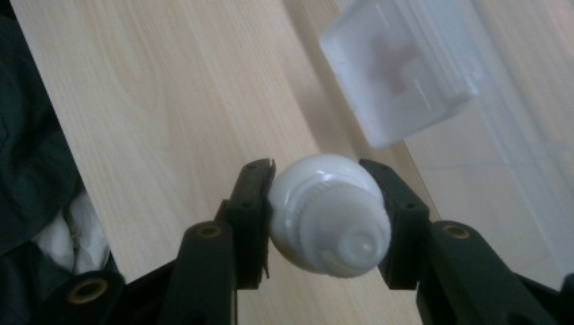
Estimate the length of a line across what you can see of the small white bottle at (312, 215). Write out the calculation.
True span ≈ 3.0 cm
Opposite edges: (272, 215), (387, 215)
Span in pixels = 387 − 272 = 115 px
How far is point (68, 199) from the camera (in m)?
0.270
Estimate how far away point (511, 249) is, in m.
0.206
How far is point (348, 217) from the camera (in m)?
0.067
